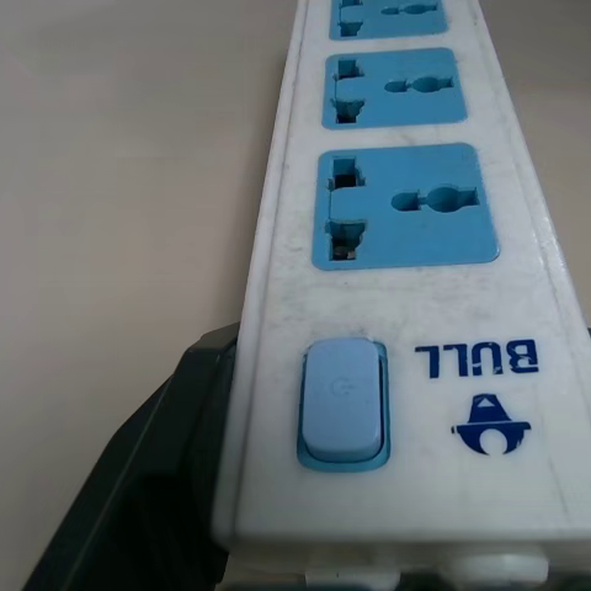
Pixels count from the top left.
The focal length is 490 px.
Drag the strip horizontally toward the nearest side edge of the frame. Which of its sides is at the back, left or right?
[a] left
[b] right
[a] left
Is a right pan the correct fix for the strip being off-centre?
[a] no
[b] yes
[b] yes
